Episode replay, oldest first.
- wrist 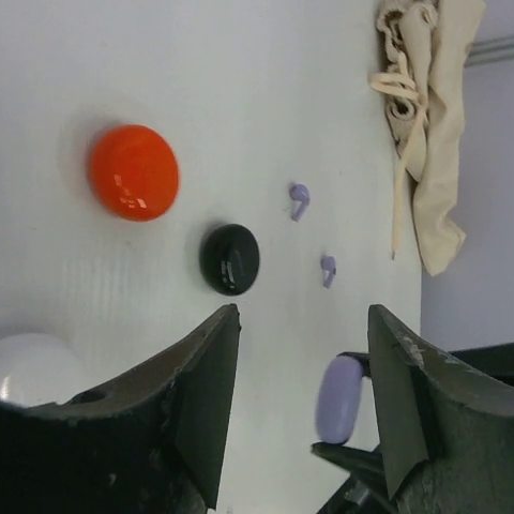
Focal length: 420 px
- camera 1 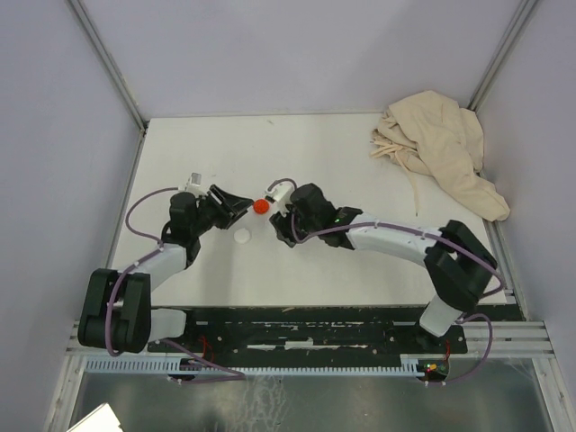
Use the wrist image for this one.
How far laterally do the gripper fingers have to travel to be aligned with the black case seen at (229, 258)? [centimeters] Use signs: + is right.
-4.8

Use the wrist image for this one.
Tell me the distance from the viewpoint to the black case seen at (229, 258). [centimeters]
27.0

